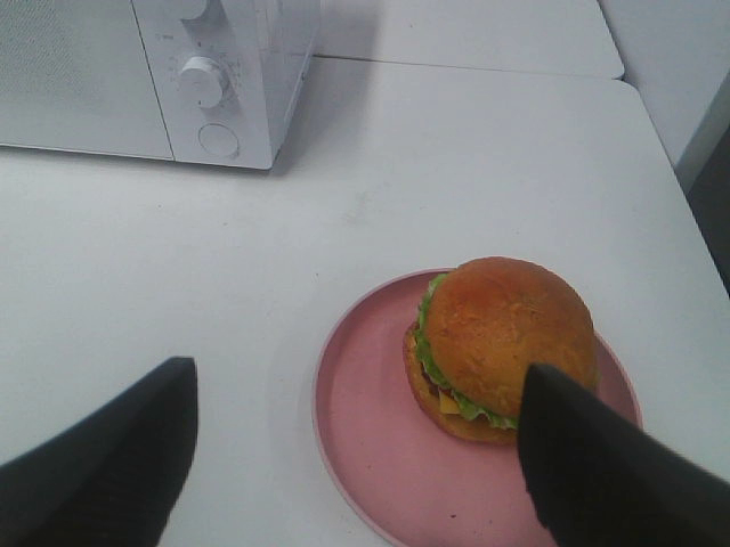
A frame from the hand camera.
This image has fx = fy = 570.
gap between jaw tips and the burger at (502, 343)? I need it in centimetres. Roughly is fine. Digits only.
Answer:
20
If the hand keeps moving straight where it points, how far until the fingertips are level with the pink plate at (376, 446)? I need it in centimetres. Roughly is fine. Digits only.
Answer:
20
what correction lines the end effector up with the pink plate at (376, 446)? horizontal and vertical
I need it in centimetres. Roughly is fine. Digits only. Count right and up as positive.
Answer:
[+1, -17]
